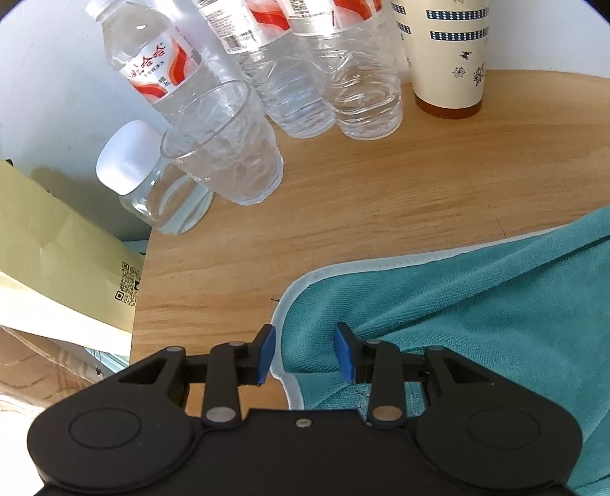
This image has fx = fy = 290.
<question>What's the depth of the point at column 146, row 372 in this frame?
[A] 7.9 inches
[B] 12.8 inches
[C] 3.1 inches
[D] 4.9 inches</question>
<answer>C</answer>
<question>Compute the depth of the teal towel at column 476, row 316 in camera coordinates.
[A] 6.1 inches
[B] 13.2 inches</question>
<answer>A</answer>
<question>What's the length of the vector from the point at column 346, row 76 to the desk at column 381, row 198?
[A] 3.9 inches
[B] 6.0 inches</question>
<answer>A</answer>
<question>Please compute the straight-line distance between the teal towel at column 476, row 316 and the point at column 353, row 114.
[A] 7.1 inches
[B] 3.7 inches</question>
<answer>A</answer>
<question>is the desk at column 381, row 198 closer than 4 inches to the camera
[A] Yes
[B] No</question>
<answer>B</answer>
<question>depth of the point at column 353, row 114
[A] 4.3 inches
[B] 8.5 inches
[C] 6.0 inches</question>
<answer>B</answer>
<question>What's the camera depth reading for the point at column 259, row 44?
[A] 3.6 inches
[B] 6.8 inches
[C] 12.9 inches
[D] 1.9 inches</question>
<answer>B</answer>
